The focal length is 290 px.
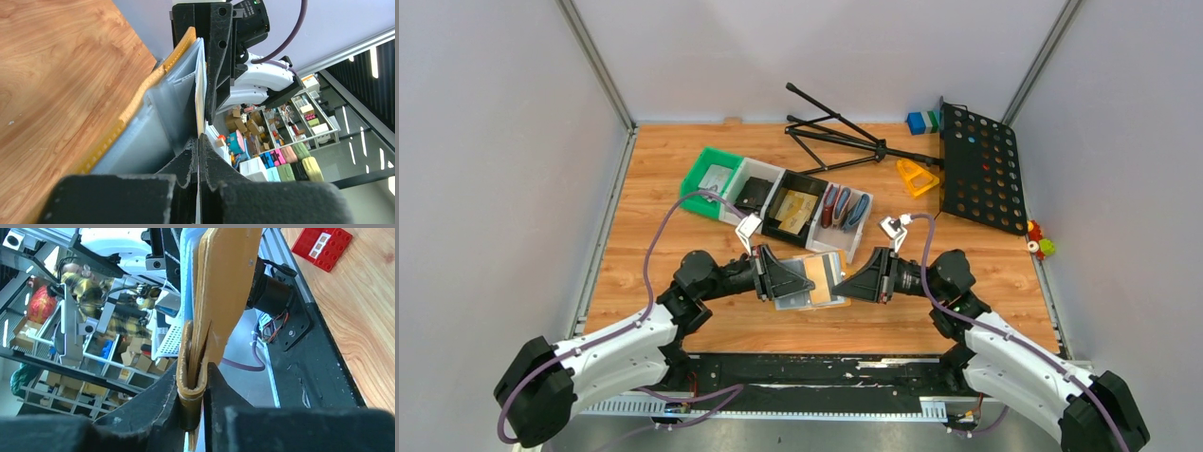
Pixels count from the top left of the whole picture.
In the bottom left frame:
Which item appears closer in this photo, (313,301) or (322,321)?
(322,321)

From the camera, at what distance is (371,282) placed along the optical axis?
1.195 ft

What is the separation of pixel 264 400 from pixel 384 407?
0.217m

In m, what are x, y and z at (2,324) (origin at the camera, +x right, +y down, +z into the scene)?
(-2.991, -0.244, 4.555)

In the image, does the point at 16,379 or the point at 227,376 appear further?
the point at 16,379

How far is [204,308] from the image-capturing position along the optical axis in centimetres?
12.0

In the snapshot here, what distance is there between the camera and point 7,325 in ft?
15.020

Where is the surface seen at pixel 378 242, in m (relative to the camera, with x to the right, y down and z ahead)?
(0.243, -0.130, 0.375)

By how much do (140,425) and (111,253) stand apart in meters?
0.485

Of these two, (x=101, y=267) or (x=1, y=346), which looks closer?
(x=101, y=267)

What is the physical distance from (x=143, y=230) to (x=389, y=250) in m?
0.319

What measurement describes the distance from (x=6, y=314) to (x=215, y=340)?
5.396 m

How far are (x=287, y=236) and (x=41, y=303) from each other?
450.4 centimetres

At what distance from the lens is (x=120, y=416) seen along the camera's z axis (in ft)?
0.255

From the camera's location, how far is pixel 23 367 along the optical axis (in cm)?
473.1

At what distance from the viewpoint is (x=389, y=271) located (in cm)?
34.2

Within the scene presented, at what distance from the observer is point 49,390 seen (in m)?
4.776

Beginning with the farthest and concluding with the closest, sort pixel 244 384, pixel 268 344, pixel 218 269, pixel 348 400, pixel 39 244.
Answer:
pixel 39 244
pixel 244 384
pixel 268 344
pixel 348 400
pixel 218 269

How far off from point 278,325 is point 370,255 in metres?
0.186

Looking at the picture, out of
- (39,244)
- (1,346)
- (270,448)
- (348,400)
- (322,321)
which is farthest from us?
(1,346)

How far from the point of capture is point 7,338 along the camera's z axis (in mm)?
4508

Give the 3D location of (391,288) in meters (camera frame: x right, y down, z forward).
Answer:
(0.229, -0.061, 0.332)

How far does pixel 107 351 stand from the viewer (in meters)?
4.429
